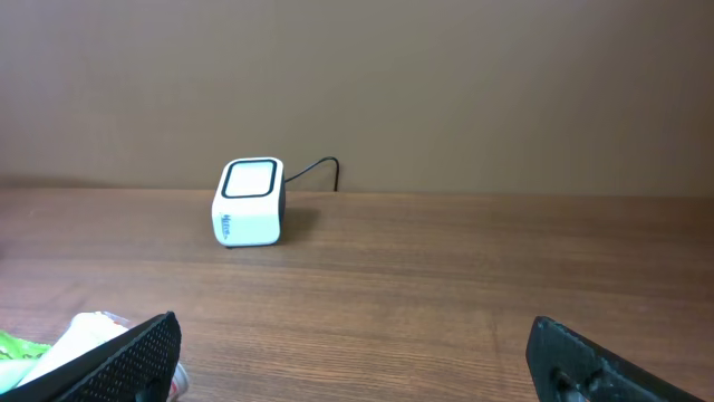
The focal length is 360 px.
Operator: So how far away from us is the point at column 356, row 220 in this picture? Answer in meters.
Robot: 0.546
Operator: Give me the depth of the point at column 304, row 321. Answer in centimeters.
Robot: 36.1
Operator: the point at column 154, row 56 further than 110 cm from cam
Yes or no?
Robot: no
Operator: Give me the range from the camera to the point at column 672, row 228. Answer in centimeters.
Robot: 48.8
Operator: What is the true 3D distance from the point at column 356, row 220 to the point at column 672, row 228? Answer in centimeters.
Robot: 43.4
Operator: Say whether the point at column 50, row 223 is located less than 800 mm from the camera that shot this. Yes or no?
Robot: yes
